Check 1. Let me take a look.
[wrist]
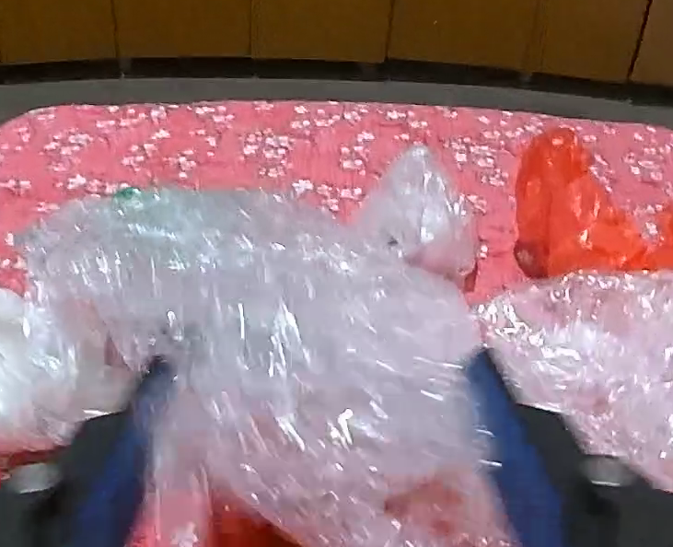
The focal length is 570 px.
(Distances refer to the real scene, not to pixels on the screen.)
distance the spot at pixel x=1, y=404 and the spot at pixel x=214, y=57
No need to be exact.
151 centimeters
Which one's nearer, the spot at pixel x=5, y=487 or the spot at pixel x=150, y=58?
the spot at pixel x=5, y=487
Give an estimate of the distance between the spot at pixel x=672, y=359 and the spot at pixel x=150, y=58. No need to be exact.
162 centimeters
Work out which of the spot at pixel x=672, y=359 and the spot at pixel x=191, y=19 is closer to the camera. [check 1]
the spot at pixel x=672, y=359
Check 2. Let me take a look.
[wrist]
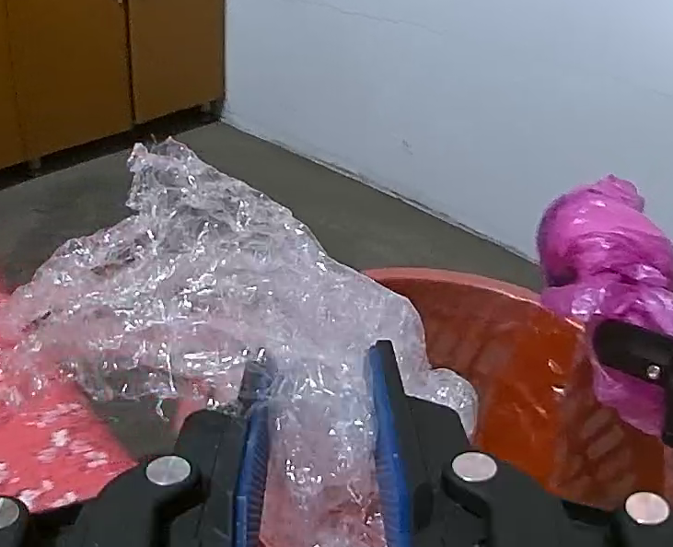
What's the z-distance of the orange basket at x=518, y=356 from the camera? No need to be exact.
40 centimeters
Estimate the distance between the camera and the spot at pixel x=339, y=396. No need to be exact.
10 centimeters
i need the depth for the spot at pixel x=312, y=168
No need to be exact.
171 centimeters
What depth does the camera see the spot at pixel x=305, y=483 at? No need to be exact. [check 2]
10 centimeters
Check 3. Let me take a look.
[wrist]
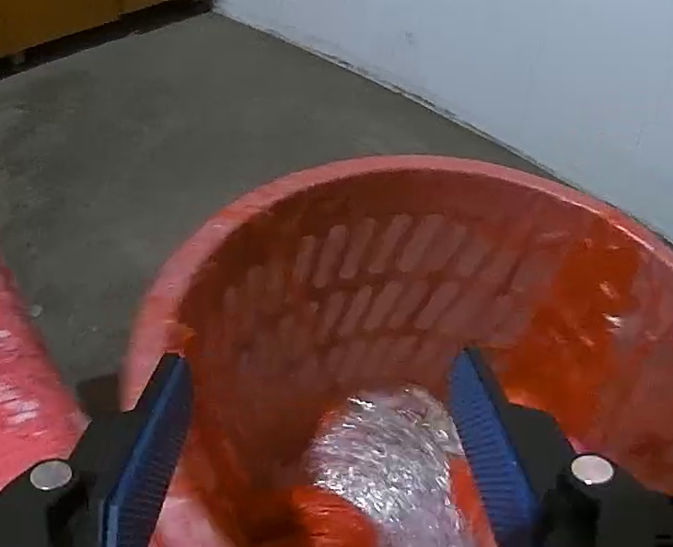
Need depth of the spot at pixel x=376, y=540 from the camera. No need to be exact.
29 centimeters
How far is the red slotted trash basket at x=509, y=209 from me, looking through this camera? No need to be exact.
32 centimeters
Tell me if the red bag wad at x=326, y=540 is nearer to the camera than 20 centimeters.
no
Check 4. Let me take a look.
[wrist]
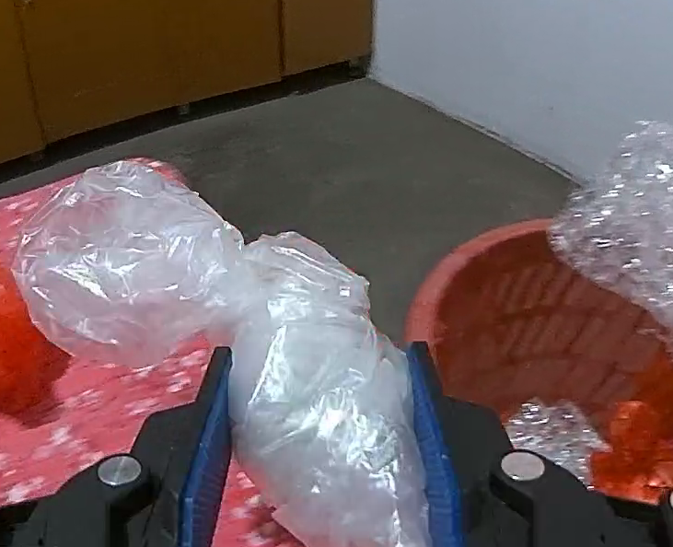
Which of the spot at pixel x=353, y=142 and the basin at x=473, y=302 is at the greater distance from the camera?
the spot at pixel x=353, y=142
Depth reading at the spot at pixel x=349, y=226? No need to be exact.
129 centimeters
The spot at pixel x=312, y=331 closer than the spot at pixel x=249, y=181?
yes
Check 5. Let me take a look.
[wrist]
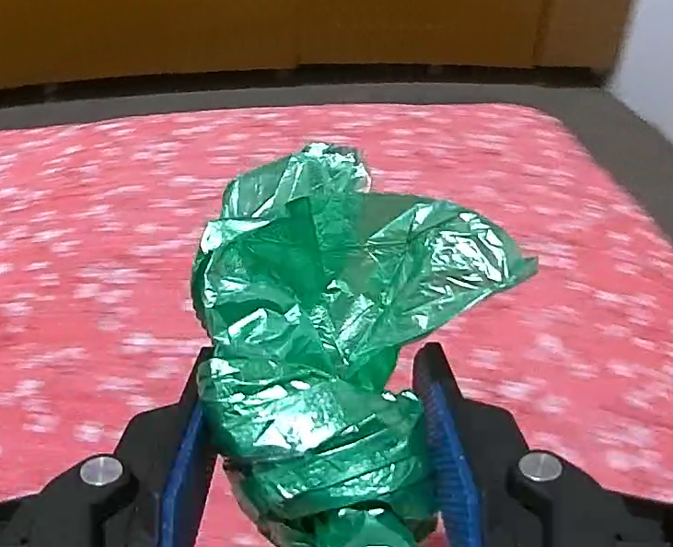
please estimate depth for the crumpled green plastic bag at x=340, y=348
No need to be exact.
10 centimeters
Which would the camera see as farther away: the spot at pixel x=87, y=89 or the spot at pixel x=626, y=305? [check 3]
the spot at pixel x=87, y=89
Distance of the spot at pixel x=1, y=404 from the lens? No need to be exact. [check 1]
15 centimeters
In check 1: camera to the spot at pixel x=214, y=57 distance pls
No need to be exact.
150 centimeters
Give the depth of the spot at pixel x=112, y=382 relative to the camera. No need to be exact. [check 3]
77 centimeters
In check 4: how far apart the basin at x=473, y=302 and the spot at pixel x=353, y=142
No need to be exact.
127 centimeters
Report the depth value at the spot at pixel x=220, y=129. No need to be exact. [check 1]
35 centimeters
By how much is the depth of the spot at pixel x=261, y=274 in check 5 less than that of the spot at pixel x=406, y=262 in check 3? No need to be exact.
24 centimeters
